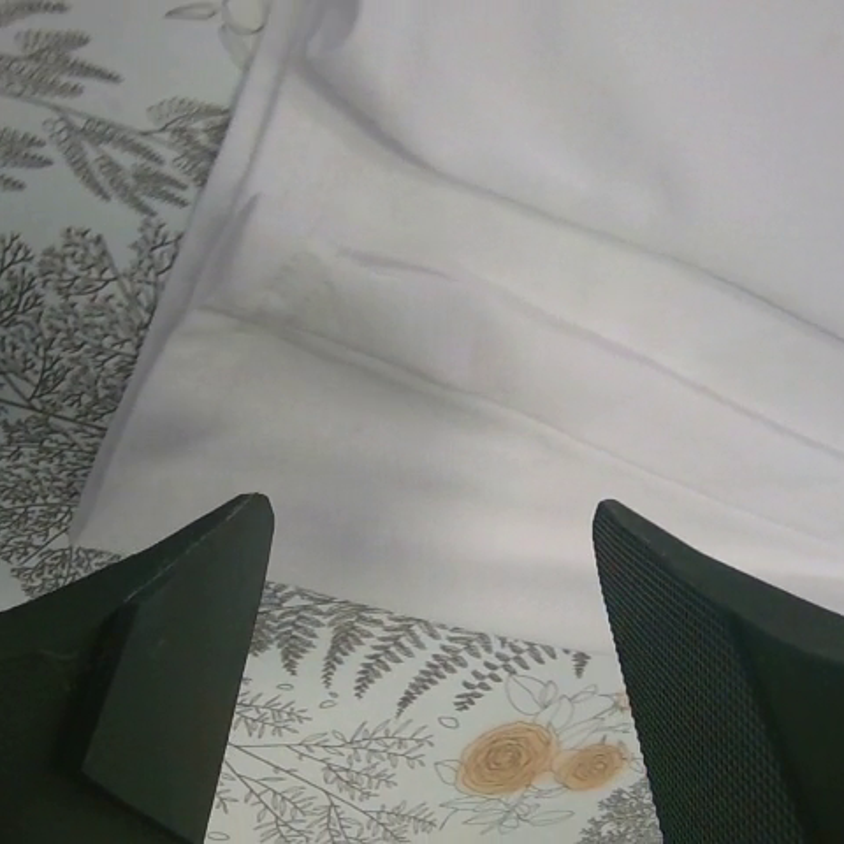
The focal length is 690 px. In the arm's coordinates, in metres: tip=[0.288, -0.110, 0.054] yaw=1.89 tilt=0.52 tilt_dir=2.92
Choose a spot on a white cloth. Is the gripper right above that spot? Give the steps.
White cloth: pixel (663, 255)
Spot straight below the gripper: (385, 432)
Error right in the image: about 0.076 m
Error up in the image: about 0.043 m
Image right, in the arm's axes = (cos(yaw), sin(yaw)) = (cos(1.89), sin(1.89)) = (-0.314, 0.949)
Image up, in the arm's axes = (-sin(yaw), cos(yaw)) = (-0.949, -0.314)
Move = error right * image right + error up * image up = 0.076 * (-0.314, 0.949) + 0.043 * (-0.949, -0.314) = (-0.065, 0.059) m
Goal = tip + move = (0.288, -0.110) + (-0.065, 0.059) = (0.223, -0.051) m
Length of the move = sqrt((-0.065)^2 + 0.059^2) = 0.088 m
Lined up (within 0.02 m)? 0.088 >= 0.02, so no
